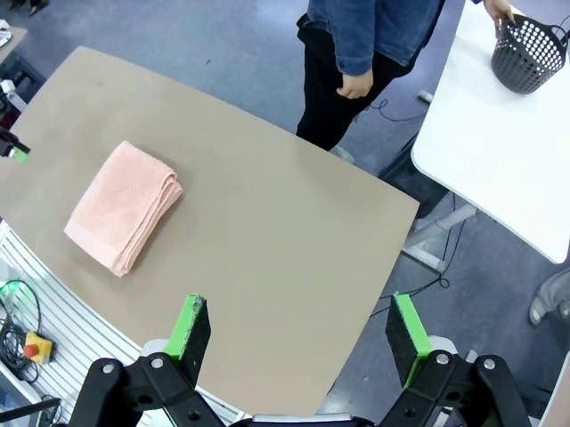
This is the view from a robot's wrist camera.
the spot at pixel (77, 240)-the spot at pixel (459, 297) closer to camera ... The spot at pixel (77, 240)
the spot at pixel (557, 241) ↔ the spot at pixel (77, 240) distance ... 1276 millimeters
the spot at pixel (264, 297) depth value ... 655 millimeters
far object the spot at pixel (244, 62) vs the spot at pixel (557, 241) ... The spot at pixel (244, 62)
